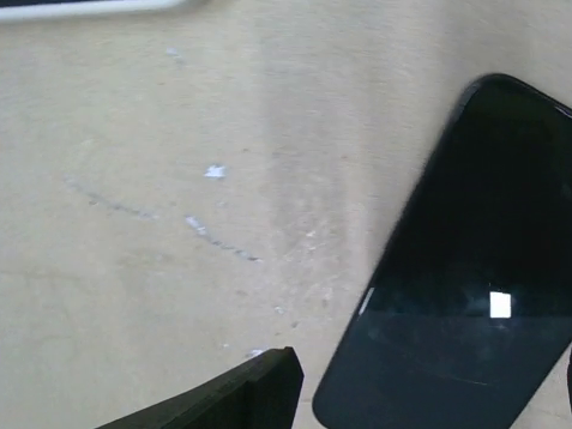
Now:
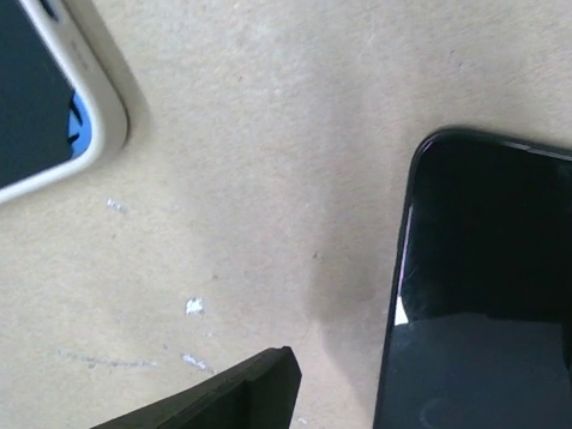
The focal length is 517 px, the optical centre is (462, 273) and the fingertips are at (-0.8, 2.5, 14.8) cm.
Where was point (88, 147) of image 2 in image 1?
out of view
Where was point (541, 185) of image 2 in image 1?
[563, 148]
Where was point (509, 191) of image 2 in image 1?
[535, 144]
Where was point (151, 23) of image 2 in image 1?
out of view
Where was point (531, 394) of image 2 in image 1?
[496, 336]
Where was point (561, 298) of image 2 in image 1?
[548, 255]
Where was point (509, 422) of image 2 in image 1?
[468, 357]
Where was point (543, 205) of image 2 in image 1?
[560, 166]
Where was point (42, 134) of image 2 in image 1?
out of view
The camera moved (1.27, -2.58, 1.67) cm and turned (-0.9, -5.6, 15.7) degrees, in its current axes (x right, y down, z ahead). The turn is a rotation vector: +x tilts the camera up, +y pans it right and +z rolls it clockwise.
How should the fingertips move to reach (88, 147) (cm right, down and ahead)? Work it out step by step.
In image 1: out of view, so can't triangulate
Estimated depth ≈ 13.1 cm
Right of the camera = (x - centre x) * depth / focal length = (88 - 462) * 13.1 / 517 = -9.5 cm
Down from the camera = (y - centre y) * depth / focal length = (147 - 273) * 13.1 / 517 = -3.2 cm
Offset = (right, down, depth) - fingertips = (-9.5, -3.2, 13.1) - (-0.8, 2.5, 14.8) = (-8.7, -5.7, -1.7) cm
Is that point where the fingertips would close? no
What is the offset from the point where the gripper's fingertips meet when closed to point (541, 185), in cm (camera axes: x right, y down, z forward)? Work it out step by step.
In image 1: (563, 148)
Lens distortion: small
Without the rotation = (563, 148) rotated by (0.9, 5.6, -15.7) degrees = (576, 106)
Parallax in y = 106 - 185 = -79 px
Pixels from centre = 106 - 273 = -167 px
Depth = (focal length * move down - pixels from centre * move ahead) / parallax = (517 * (-2.58) - (-167) * 1.67) / (-79) = (-1333.86 - (-278.89)) / (-79) = -1054.97 / (-79) = 13.4 cm
Right of the camera = (x - centre x) * depth / focal length = (541 - 462) * 13.4 / 517 = 2.0 cm
Down from the camera = (y - centre y) * depth / focal length = (185 - 273) * 13.4 / 517 = -2.3 cm
Offset = (right, down, depth) - fingertips = (2.0, -2.3, 13.4) - (-0.8, 2.5, 14.8) = (2.8, -4.8, -1.4) cm
Is that point where the fingertips would close? no
